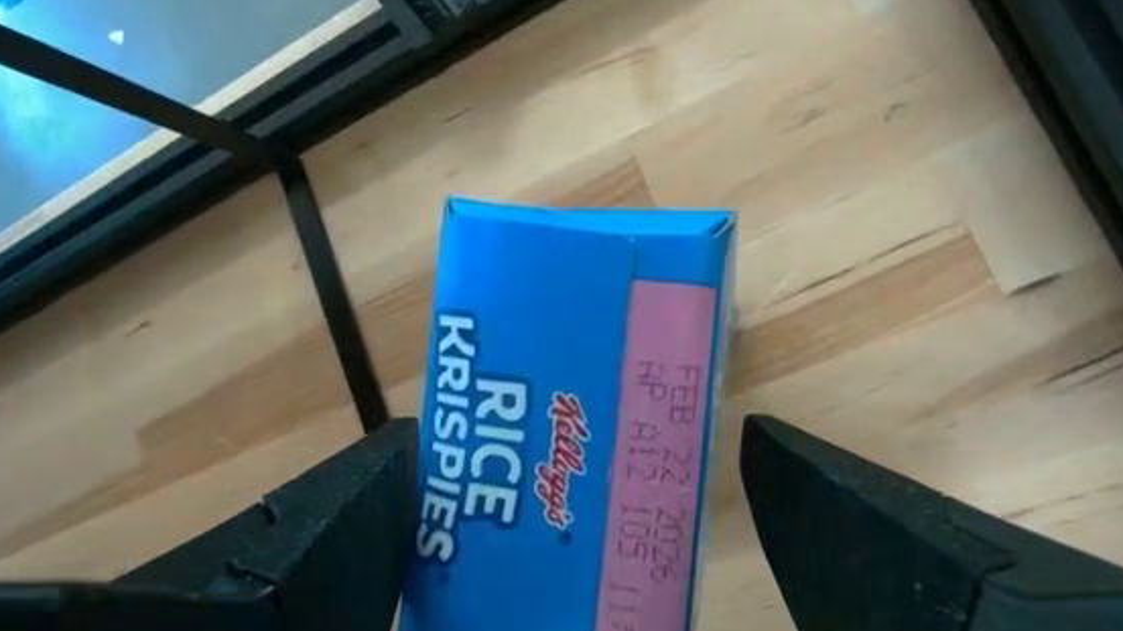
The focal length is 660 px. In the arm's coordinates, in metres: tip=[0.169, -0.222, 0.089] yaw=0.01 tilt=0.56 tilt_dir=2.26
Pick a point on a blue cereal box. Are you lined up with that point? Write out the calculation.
Blue cereal box: at (565, 441)
Where the gripper would land: (589, 440)
Offset right in the image ≈ 0.004 m
Offset up in the image ≈ 0.003 m
Image right, in the arm's axes = (cos(yaw), sin(yaw)) = (cos(0.01), sin(0.01)) = (1.000, 0.010)
Image up, in the arm's axes = (-sin(yaw), cos(yaw)) = (-0.010, 1.000)
Move = offset right × image right + offset up × image up = 0.004 × (1.000, 0.010) + 0.003 × (-0.010, 1.000) = (0.004, 0.003) m
Target = tip + move = (0.169, -0.222) + (0.004, 0.003) = (0.173, -0.219) m
Length of the move = √(0.004² + 0.003²) = 0.005 m
Lined up (within 0.02 m)? 0.005 < 0.02, so yes
